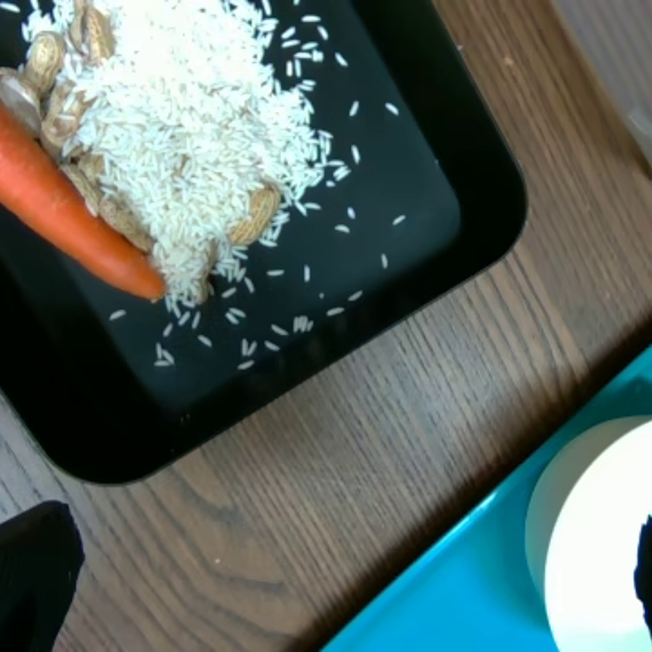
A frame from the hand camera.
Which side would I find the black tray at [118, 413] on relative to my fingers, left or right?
left

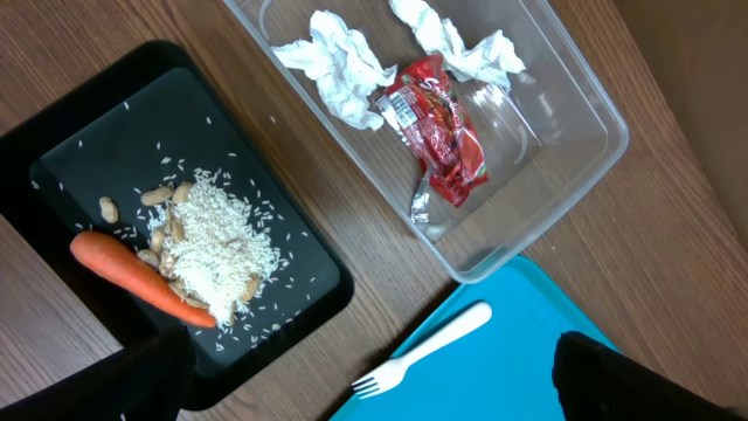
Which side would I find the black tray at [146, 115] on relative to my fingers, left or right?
left

